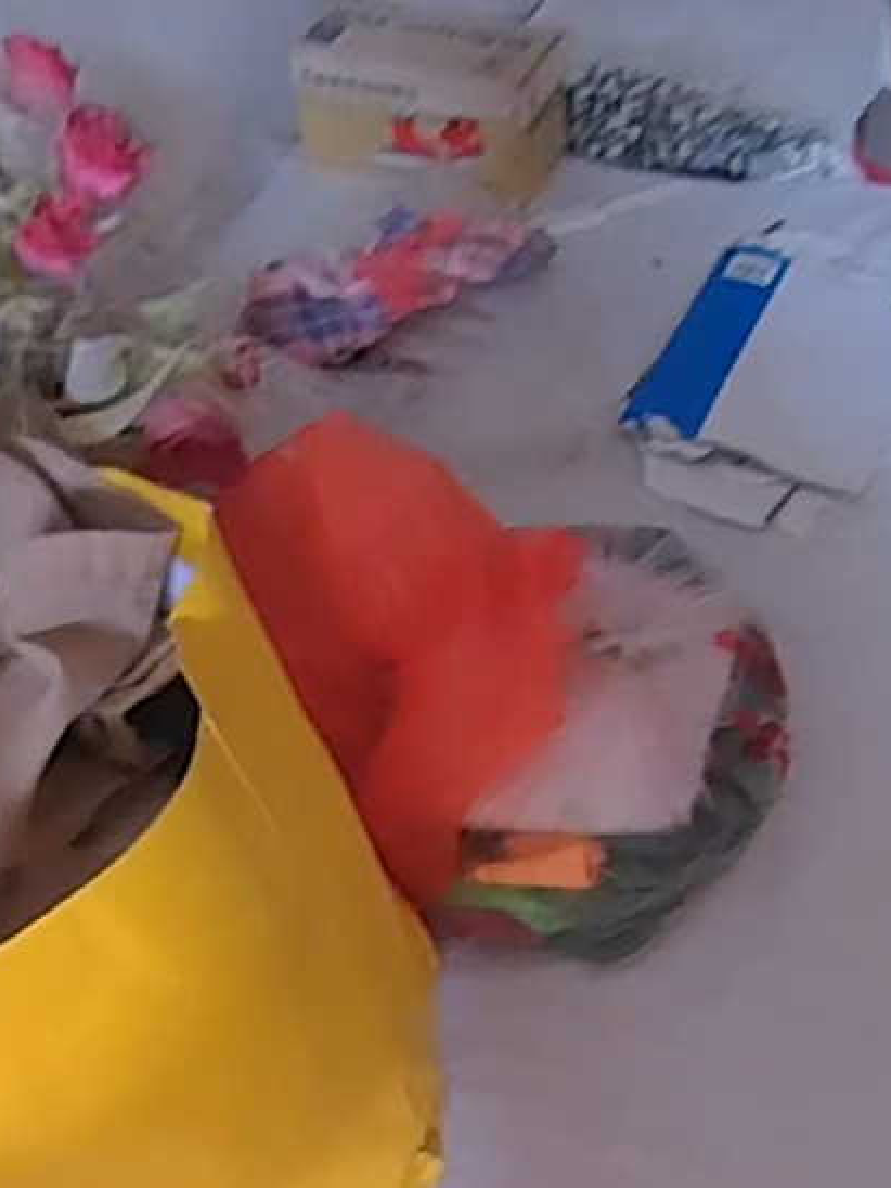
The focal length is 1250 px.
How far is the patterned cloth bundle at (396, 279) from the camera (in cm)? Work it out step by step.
Opposite edges: (253, 339), (527, 223)
Physical size ≈ 25.7 cm
Apparent size = sqrt((527 - 253)^2 + (339 - 223)^2) = 298 px
Depth = focal length * physical size / apparent size = 1250 * 25.7 / 298 = 107.8 cm
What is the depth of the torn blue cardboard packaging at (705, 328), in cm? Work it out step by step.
Opposite edges: (755, 242), (659, 418)
Physical size ≈ 17.3 cm
Apparent size = sqrt((755 - 659)^2 + (418 - 242)^2) = 200 px
Depth = focal length * physical size / apparent size = 1250 * 17.3 / 200 = 108.1 cm
